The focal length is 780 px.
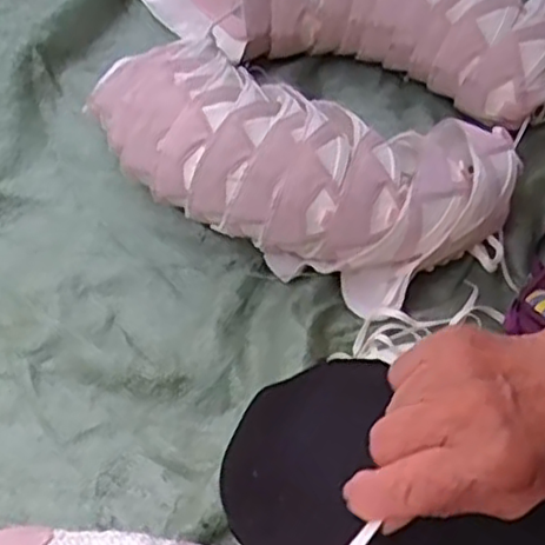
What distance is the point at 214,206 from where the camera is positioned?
31.59 inches

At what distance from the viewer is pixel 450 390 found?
29.8cm

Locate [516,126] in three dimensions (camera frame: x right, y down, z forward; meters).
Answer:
(0.280, -0.168, 0.888)

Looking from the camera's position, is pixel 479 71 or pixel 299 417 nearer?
pixel 299 417

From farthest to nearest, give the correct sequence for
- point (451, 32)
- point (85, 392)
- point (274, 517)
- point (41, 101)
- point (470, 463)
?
point (41, 101) > point (451, 32) > point (85, 392) > point (274, 517) > point (470, 463)

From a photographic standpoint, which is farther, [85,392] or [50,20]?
[50,20]

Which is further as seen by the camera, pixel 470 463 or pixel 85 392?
pixel 85 392

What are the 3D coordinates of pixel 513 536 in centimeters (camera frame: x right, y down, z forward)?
(10.0, 11.0, 32.3)

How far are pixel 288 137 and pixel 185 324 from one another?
228 mm

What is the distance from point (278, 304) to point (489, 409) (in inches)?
21.61

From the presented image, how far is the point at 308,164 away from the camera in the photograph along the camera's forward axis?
758 mm

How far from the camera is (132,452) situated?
2.568ft

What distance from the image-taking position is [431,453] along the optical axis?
29.5cm

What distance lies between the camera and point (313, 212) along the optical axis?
767 mm

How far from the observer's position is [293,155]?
0.760 meters

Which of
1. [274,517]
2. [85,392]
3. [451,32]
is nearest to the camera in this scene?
[274,517]

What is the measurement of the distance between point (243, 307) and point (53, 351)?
8.00 inches

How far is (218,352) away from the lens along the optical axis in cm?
81.2

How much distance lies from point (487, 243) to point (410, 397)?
0.545 meters

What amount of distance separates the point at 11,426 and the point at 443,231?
0.483m

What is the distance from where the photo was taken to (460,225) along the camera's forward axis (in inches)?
31.13

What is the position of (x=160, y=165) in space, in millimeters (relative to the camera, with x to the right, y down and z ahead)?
(-115, -110, 807)

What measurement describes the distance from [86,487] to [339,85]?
1.859 ft
